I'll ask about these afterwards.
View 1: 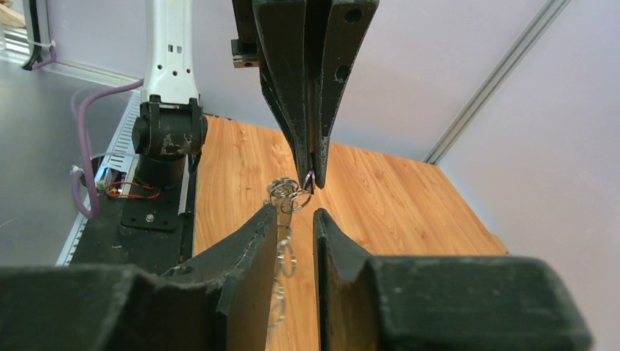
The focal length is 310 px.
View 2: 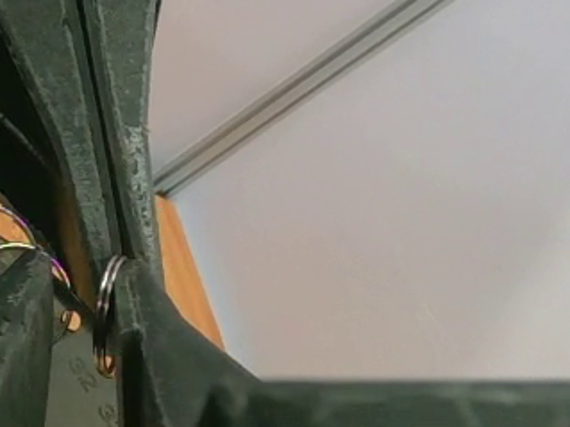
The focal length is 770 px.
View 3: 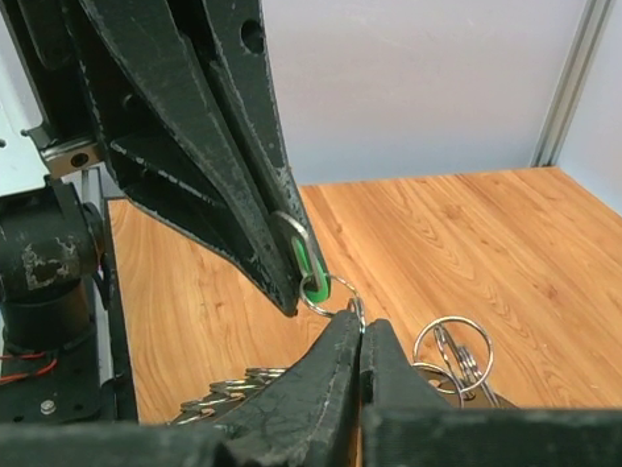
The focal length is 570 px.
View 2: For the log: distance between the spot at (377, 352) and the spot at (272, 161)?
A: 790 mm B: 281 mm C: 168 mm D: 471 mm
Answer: B
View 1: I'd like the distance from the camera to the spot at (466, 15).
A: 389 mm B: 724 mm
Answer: B
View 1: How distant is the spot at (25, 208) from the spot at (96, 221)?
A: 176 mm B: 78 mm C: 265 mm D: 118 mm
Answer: B
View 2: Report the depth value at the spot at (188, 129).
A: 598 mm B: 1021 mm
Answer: B
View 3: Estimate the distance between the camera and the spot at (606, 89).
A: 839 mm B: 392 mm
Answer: A
